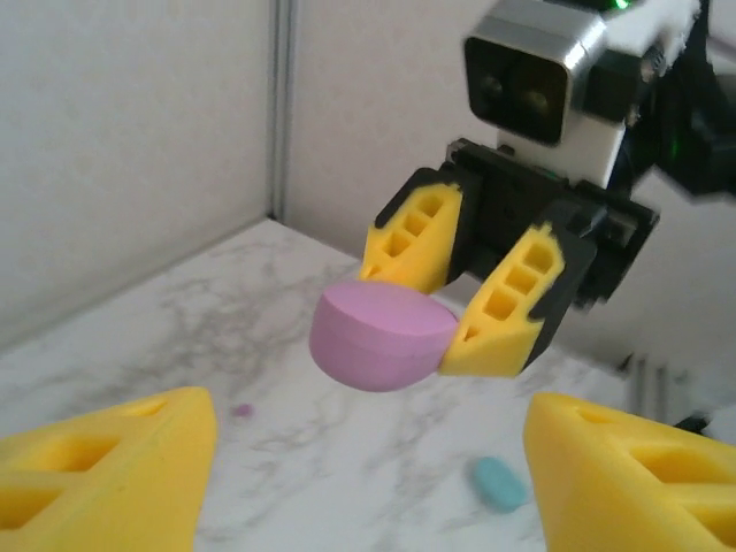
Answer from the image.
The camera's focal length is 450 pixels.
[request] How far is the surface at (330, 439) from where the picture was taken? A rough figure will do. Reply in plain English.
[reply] Close to 52 cm.
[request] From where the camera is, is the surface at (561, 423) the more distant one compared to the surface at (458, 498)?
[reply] No.
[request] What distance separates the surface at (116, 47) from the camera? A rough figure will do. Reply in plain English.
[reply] It's 55 cm away.
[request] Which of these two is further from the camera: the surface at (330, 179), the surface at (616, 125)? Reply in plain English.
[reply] That's the surface at (330, 179).
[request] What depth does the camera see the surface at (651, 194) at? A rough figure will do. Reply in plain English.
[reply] Somewhere near 62 cm.
